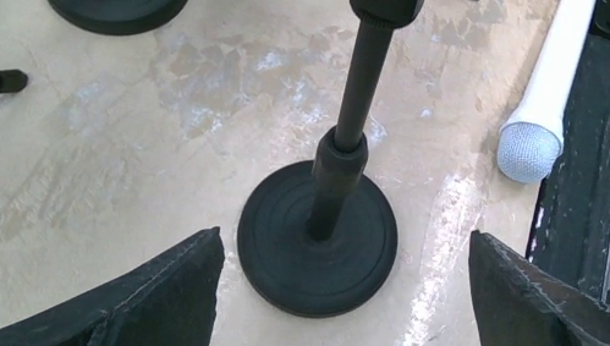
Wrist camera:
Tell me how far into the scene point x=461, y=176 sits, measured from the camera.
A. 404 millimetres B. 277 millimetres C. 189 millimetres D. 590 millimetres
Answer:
A. 404 millimetres
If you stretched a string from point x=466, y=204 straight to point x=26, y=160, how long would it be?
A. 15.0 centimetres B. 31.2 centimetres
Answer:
B. 31.2 centimetres
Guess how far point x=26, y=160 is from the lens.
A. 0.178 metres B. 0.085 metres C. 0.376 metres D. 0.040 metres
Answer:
C. 0.376 metres
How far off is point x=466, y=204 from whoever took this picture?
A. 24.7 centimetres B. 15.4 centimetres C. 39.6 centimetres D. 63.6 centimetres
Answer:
C. 39.6 centimetres
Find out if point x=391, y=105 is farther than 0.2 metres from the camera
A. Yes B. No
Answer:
A. Yes
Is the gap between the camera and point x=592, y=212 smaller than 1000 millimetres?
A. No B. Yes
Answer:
B. Yes
